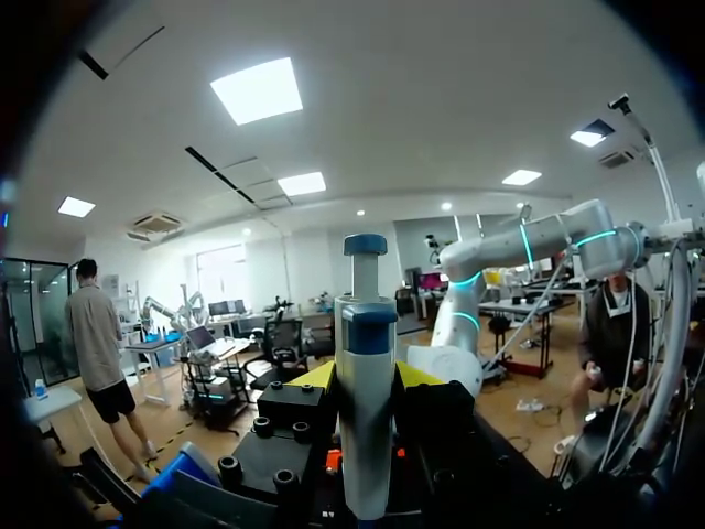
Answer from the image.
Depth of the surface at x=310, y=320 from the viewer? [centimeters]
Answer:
Roughly 379.0 centimeters.
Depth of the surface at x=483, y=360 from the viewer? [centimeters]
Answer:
Roughly 225.7 centimeters.
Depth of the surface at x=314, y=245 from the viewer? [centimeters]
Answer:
Roughly 520.5 centimeters.
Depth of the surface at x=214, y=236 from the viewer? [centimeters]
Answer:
Roughly 404.7 centimeters.
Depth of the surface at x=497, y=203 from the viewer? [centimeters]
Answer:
Roughly 460.5 centimeters.
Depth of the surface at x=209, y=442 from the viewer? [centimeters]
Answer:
Roughly 127.3 centimeters.
